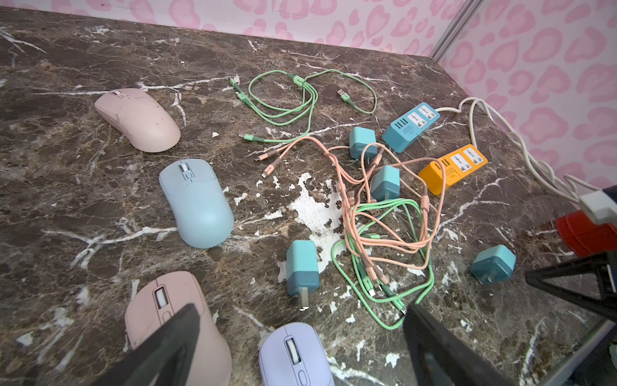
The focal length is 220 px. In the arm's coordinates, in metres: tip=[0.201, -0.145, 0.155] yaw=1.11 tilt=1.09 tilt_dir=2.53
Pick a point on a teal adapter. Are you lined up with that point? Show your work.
Teal adapter: at (303, 272)
Going straight down, the gripper lands at: (261, 335)
Error right in the image ≈ 0.031 m
Error up in the image ≈ 0.048 m
Image right, in the arm's axes = (cos(yaw), sin(yaw)) = (cos(1.11), sin(1.11)) = (0.445, 0.896)
Image up, in the arm's axes = (-sin(yaw), cos(yaw)) = (-0.896, 0.445)
Move = error right × image right + error up × image up = 0.031 × (0.445, 0.896) + 0.048 × (-0.896, 0.445) = (-0.029, 0.049) m
Goal = tip + move = (0.201, -0.145) + (-0.029, 0.049) = (0.172, -0.096) m
Distance to move = √((-0.029)² + 0.049²) = 0.057 m
Lined up (within 0.02 m)? 0.057 ≥ 0.02, so no
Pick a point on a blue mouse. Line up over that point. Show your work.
Blue mouse: at (187, 180)
Going straight down, the gripper lands at: (261, 335)
Error right in the image ≈ -0.098 m
Error up in the image ≈ 0.133 m
Image right, in the arm's axes = (cos(yaw), sin(yaw)) = (cos(1.11), sin(1.11)) = (0.445, 0.896)
Image up, in the arm's axes = (-sin(yaw), cos(yaw)) = (-0.896, 0.445)
Move = error right × image right + error up × image up = -0.098 × (0.445, 0.896) + 0.133 × (-0.896, 0.445) = (-0.163, -0.029) m
Goal = tip + move = (0.201, -0.145) + (-0.163, -0.029) = (0.038, -0.174) m
Distance to move = √((-0.163)² + (-0.029)²) = 0.166 m
Lined up before moving (within 0.02 m)? 0.166 ≥ 0.02, so no
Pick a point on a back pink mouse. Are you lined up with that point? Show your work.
Back pink mouse: at (127, 107)
Going straight down, the gripper lands at: (261, 335)
Error right in the image ≈ -0.190 m
Error up in the image ≈ 0.218 m
Image right, in the arm's axes = (cos(yaw), sin(yaw)) = (cos(1.11), sin(1.11)) = (0.445, 0.896)
Image up, in the arm's axes = (-sin(yaw), cos(yaw)) = (-0.896, 0.445)
Move = error right × image right + error up × image up = -0.190 × (0.445, 0.896) + 0.218 × (-0.896, 0.445) = (-0.280, -0.073) m
Goal = tip + move = (0.201, -0.145) + (-0.280, -0.073) = (-0.079, -0.218) m
Distance to move = √((-0.280)² + (-0.073)²) = 0.289 m
Lined up (within 0.02 m)? 0.289 ≥ 0.02, so no
